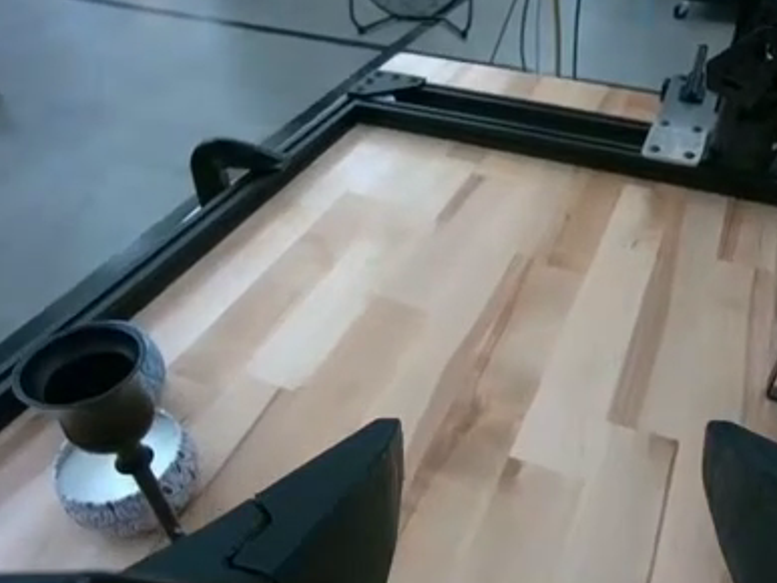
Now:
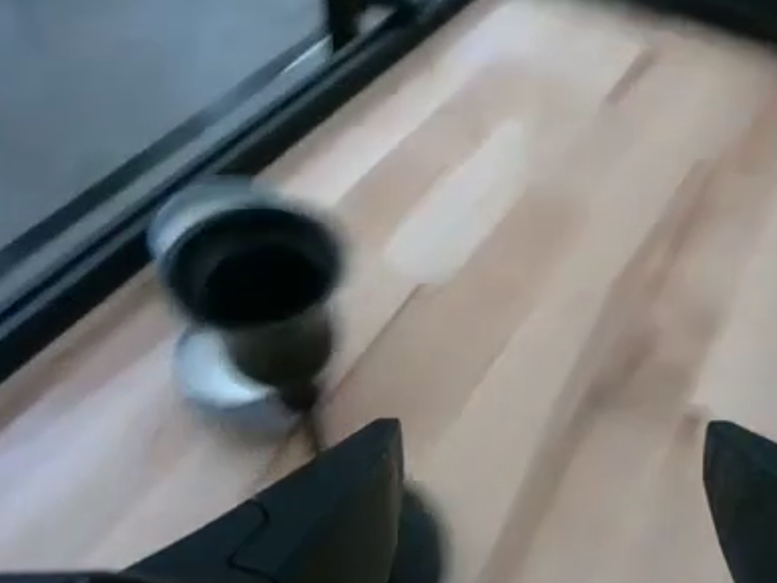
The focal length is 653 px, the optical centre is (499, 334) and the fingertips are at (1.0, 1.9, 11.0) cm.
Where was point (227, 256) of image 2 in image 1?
[68, 361]
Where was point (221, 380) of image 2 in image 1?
[100, 487]
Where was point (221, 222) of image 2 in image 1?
[63, 337]
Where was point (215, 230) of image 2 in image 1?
[60, 345]
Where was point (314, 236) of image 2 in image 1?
[129, 338]
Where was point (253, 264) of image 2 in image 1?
[86, 366]
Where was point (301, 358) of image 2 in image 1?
[123, 425]
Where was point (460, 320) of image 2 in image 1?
[314, 415]
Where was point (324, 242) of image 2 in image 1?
[137, 344]
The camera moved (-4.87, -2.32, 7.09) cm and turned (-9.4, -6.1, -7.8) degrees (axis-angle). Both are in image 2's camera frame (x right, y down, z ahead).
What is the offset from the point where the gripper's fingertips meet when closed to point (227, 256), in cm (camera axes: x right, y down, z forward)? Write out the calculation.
Match in image 1: (68, 361)
Lens distortion: too large to triangulate
Estimated depth ≈ 12.3 cm
Right of the camera = (x - centre x) * depth / focal length = (227 - 499) * 12.3 / 653 = -5.1 cm
Down from the camera = (y - centre y) * depth / focal length = (256 - 334) * 12.3 / 653 = -1.5 cm
Offset = (right, down, depth) - fingertips = (-5.1, -1.5, 12.3) - (1.0, 1.9, 11.0) = (-6.1, -3.4, 1.3) cm
Would closing now pinch that exact spot? no
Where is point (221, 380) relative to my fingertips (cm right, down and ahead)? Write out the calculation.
Match in image 1: (100, 487)
Lens distortion: small
Without the rotation = (100, 487) rotated by (9.4, 6.1, 7.8) degrees = (187, 326)
Parallax in y = 326 - 380 = -54 px
Pixels from centre = 326 - 334 = -8 px
Depth = (focal length * move down - pixels from centre * move ahead) / parallax = (653 * (-2.32) - (-8) * 7.09) / (-54) = (-1514.96 - (-56.72)) / (-54) = -1458.24 / (-54) = 27.0 cm
Right of the camera = (x - centre x) * depth / focal length = (221 - 499) * 27.0 / 653 = -11.5 cm
Down from the camera = (y - centre y) * depth / focal length = (380 - 334) * 27.0 / 653 = 1.9 cm
Offset = (right, down, depth) - fingertips = (-11.5, 1.9, 27.0) - (1.0, 1.9, 11.0) = (-12.5, 0.0, 16.0) cm
Would closing now pinch that exact spot? no
